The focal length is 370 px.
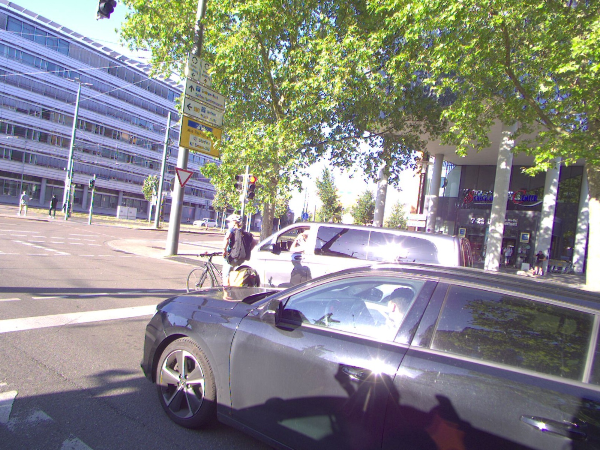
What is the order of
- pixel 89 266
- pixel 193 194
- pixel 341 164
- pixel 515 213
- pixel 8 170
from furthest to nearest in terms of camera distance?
pixel 193 194
pixel 8 170
pixel 515 213
pixel 341 164
pixel 89 266

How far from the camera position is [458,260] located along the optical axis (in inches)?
242

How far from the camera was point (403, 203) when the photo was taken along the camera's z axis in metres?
53.8

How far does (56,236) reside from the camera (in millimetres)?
16875

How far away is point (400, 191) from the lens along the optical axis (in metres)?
20.1

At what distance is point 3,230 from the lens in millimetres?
16106

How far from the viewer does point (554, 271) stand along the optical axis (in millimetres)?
31050

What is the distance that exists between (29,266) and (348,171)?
13331mm

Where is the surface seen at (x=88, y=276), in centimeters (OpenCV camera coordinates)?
(-478, 113, 823)

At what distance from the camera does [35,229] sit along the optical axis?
1857 cm

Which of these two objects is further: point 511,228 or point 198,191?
point 198,191

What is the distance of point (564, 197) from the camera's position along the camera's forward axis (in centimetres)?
3765

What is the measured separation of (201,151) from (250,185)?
3.54 metres

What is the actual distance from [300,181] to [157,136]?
60.5 metres

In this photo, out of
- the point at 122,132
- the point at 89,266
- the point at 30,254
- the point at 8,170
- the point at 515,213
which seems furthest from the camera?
the point at 122,132

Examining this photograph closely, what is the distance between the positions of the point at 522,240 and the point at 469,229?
4.66 metres

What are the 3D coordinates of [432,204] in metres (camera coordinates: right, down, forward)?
(12.52, -1.88, 35.36)

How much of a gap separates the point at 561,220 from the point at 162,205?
3537 cm

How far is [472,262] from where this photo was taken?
6896 mm

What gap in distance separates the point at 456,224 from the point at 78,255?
32714mm

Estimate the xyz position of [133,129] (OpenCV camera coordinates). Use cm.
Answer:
(-2906, -1595, 6445)

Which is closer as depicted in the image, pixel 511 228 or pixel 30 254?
pixel 30 254

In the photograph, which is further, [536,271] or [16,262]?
[536,271]
